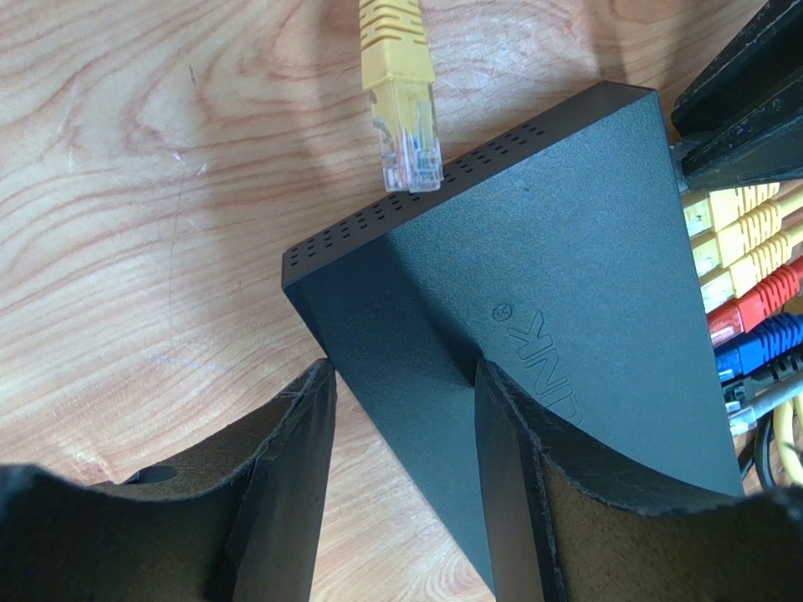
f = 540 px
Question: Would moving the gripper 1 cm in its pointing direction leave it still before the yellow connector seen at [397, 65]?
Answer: Yes.

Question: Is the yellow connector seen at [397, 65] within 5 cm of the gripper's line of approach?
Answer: No.

